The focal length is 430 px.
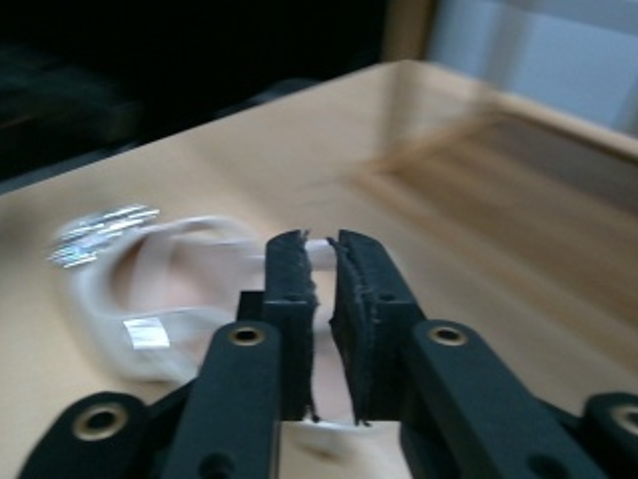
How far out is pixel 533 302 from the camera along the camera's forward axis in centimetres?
26.8

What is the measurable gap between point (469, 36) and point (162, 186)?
1.431m

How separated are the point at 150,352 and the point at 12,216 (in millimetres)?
188

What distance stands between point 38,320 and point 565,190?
382mm

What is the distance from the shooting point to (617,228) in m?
0.319

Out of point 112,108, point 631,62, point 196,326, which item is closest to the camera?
point 196,326

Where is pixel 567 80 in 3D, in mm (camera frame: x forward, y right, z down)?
(1371, 746, -479)

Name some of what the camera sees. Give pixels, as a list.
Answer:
- thin white strap [319,248]

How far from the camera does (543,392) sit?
22.7cm

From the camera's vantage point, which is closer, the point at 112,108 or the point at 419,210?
the point at 112,108

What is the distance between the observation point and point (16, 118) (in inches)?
8.60

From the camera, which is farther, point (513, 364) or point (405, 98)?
point (405, 98)

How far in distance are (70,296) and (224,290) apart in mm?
99

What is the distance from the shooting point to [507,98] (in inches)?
18.09

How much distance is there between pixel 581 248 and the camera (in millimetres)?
302

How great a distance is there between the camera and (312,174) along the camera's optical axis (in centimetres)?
36.4

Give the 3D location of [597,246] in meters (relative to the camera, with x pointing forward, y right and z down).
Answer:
(0.304, 0.185, 0.005)

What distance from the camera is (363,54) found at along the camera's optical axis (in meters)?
1.408
